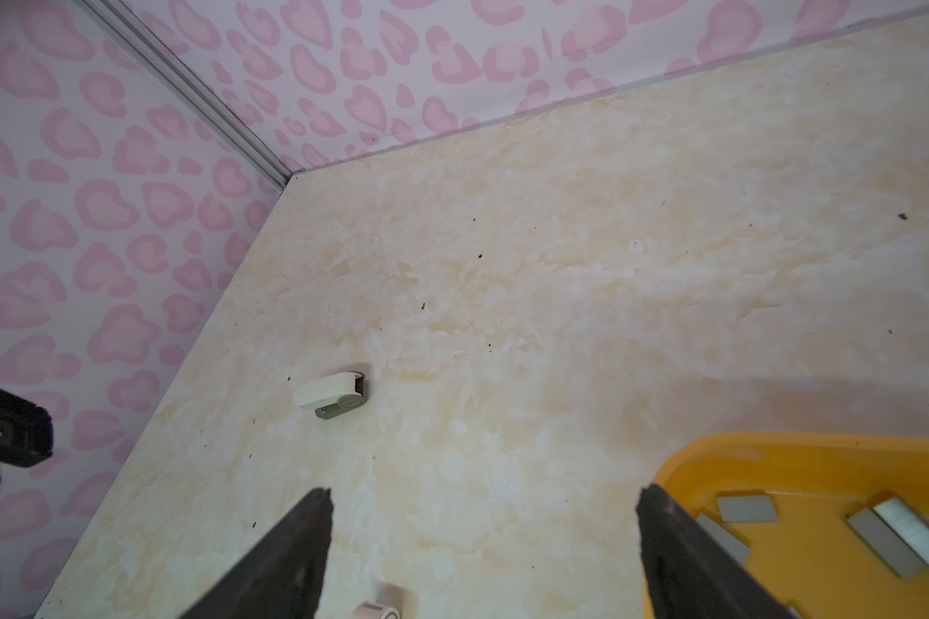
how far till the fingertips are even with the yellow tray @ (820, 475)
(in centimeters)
approx. 7.0 cm
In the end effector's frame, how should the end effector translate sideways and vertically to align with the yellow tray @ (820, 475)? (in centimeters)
right 18.0 cm, down 7.8 cm
